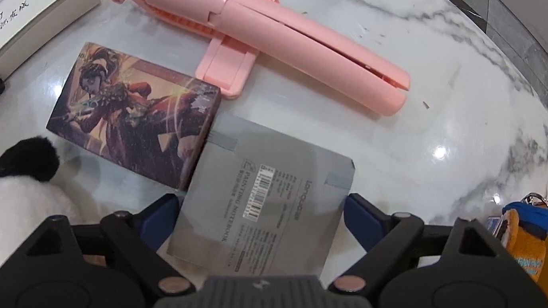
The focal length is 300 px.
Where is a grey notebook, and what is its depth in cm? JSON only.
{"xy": [272, 190], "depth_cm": 13.2}
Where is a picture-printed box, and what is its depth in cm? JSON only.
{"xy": [136, 114], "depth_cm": 14.5}
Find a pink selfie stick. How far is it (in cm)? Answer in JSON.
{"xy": [268, 26], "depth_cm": 14.7}
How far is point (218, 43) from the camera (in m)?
0.169
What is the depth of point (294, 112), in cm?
18.1
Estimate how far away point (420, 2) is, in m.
0.214
